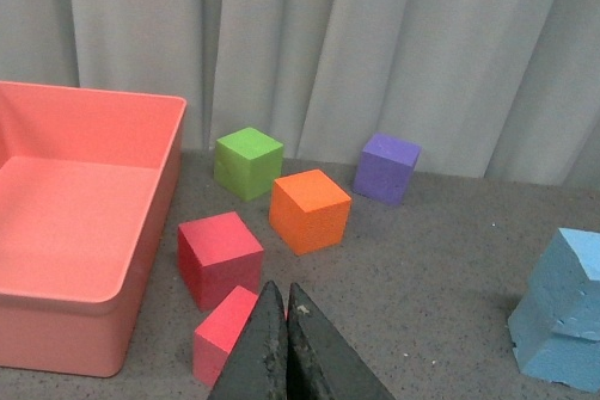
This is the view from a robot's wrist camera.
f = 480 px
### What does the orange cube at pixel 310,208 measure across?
92 mm

